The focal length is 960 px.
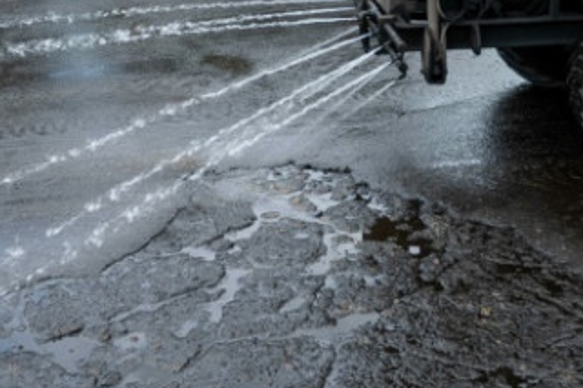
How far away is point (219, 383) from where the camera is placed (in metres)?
3.67

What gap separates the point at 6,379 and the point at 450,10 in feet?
10.3

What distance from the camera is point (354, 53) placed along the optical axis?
7463mm

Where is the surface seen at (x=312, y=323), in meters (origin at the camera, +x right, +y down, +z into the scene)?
(0.08, 0.53, 4.02)

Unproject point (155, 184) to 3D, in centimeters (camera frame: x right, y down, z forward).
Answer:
(-75, -5, 529)

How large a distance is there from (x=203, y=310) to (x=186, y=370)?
16.6 inches

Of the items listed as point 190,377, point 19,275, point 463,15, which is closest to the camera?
point 190,377

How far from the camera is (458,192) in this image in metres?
5.12

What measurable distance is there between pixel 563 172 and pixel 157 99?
2.79m

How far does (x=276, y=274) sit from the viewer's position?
437cm

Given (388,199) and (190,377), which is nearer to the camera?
(190,377)

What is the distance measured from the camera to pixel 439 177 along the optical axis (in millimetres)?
5297

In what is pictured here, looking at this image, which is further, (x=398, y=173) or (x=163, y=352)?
(x=398, y=173)

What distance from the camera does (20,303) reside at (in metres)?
4.22

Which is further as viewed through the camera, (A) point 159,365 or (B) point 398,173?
(B) point 398,173

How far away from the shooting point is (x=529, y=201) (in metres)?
4.99

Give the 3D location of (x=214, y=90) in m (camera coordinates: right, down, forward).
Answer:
(-0.55, -0.73, 6.70)

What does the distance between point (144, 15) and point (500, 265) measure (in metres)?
5.31

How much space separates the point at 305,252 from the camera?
4.55 m

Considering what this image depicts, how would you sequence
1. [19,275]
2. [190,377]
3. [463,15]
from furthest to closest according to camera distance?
[463,15] → [19,275] → [190,377]

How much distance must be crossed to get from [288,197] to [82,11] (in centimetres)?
468

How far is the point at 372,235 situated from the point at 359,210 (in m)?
0.28

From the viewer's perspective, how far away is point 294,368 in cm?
374
